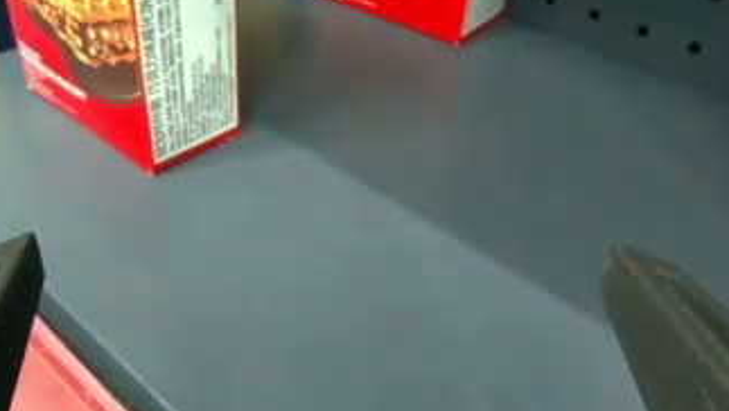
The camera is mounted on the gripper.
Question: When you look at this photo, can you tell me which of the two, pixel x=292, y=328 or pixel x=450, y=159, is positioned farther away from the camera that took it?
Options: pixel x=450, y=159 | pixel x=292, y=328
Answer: pixel x=450, y=159

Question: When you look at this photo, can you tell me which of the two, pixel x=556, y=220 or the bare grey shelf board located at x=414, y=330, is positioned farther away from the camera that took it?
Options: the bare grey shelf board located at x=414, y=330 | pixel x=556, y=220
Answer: pixel x=556, y=220

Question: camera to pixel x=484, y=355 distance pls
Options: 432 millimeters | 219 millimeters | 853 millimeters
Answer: 219 millimeters

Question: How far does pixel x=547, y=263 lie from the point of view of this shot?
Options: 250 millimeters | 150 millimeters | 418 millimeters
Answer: 250 millimeters

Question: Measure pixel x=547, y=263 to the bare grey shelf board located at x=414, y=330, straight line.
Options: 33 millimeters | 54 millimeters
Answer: 54 millimeters

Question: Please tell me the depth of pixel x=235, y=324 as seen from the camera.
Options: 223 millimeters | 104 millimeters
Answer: 223 millimeters

